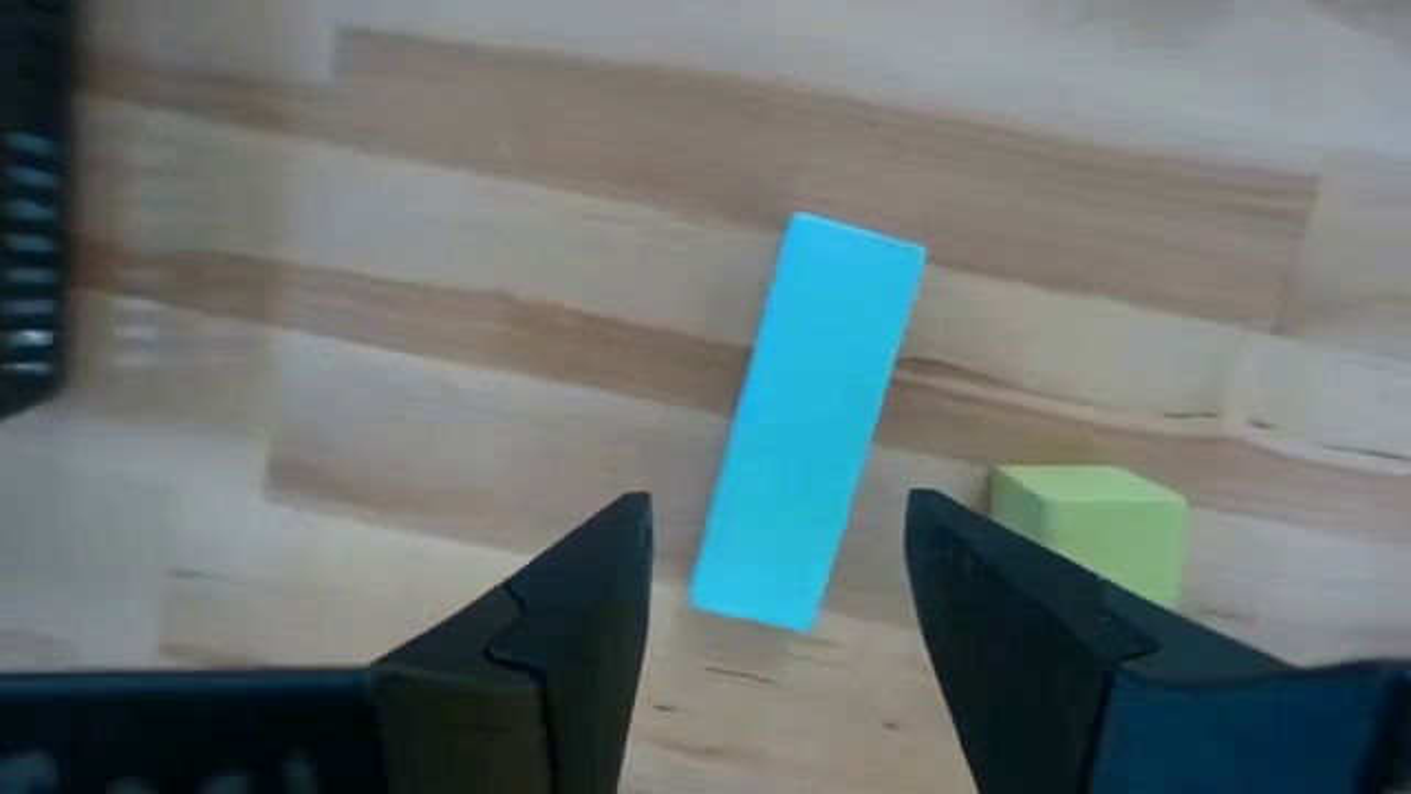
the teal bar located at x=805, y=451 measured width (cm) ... 3
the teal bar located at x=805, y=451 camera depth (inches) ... 6
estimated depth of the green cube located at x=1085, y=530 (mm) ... 147
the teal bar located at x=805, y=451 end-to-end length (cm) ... 9
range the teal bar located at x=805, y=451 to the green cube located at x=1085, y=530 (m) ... 0.06
